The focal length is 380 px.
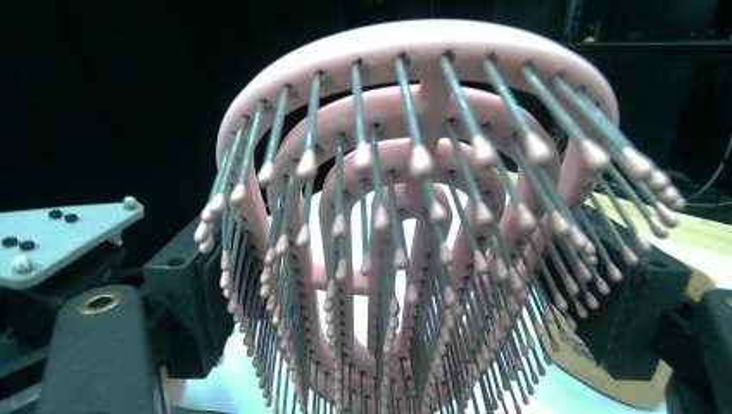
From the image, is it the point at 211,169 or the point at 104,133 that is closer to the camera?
the point at 104,133

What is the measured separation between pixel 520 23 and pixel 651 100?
0.565 m

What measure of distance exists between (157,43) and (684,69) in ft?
5.306

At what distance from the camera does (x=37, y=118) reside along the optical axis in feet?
2.585

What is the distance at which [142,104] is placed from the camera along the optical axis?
0.916m

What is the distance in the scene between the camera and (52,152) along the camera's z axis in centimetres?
82.2

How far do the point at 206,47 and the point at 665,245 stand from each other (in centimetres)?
104.7

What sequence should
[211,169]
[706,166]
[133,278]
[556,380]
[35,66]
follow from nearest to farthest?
[133,278]
[556,380]
[35,66]
[211,169]
[706,166]

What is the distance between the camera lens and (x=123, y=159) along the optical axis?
3.026ft

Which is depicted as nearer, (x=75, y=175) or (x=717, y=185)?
(x=75, y=175)

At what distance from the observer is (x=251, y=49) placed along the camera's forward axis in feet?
3.522

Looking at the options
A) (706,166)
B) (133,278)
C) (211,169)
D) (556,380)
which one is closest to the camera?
(133,278)

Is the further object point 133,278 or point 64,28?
point 64,28

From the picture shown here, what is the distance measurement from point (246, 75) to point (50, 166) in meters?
0.526

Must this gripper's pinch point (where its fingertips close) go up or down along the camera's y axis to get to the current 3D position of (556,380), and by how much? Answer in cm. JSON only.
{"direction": "down", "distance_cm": 11.1}

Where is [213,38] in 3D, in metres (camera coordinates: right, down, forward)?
(-0.403, -0.444, 0.987)

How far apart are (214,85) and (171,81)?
0.115m

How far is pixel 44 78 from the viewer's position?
2.542ft

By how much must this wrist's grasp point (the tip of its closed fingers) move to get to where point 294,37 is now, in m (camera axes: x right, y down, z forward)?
(-0.230, -0.536, 1.054)

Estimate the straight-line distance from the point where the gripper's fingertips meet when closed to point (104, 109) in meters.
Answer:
0.998

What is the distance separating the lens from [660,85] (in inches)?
52.75

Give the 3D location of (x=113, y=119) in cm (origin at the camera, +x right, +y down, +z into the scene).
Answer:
(-59.8, -20.6, 88.3)

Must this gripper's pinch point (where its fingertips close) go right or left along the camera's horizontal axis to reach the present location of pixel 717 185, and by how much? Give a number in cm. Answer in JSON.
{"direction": "right", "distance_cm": 128.8}

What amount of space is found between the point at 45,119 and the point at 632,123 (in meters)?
1.869

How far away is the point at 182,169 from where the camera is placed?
1.030 metres

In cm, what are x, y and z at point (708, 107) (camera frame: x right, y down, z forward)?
(118.2, -34.1, 128.5)

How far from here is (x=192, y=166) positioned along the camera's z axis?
1048 mm
